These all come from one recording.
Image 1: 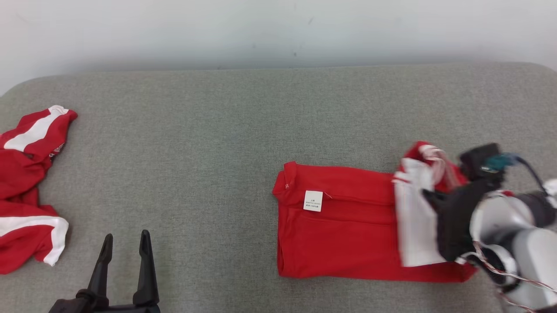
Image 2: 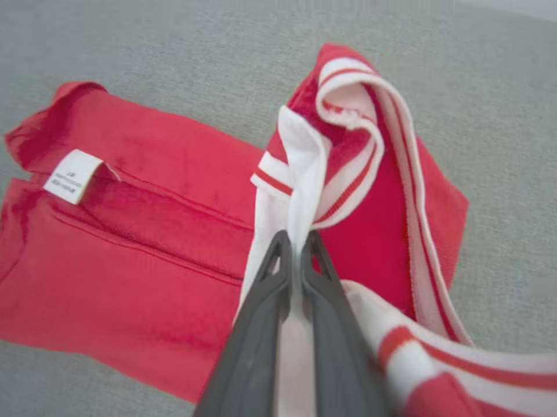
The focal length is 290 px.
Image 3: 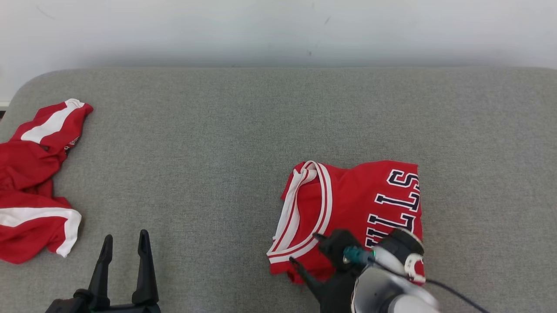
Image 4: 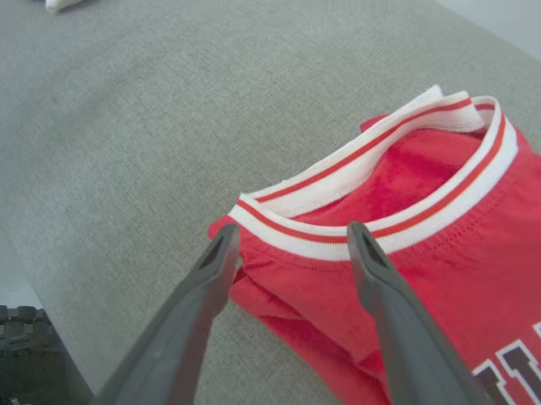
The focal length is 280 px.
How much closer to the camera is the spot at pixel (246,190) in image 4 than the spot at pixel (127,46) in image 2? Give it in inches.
2.9 inches
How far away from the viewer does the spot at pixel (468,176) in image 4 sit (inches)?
5.0 inches
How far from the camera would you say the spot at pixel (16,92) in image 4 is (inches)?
10.4 inches
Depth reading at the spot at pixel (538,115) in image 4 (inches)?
8.0 inches
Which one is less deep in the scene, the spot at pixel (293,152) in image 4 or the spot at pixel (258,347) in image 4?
The spot at pixel (258,347) in image 4
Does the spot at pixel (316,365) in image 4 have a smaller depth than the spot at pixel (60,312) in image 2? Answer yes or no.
Yes
